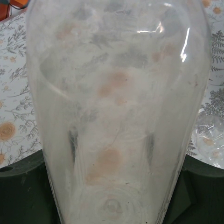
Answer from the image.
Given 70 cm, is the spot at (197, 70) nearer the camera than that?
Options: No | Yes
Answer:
Yes
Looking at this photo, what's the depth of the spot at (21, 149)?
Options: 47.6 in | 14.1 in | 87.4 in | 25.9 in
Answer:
14.1 in
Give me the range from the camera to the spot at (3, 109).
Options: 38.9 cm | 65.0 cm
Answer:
38.9 cm
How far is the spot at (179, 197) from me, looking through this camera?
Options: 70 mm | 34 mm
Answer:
70 mm
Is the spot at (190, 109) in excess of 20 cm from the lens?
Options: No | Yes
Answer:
Yes
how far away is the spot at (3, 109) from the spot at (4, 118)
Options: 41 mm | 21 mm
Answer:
21 mm
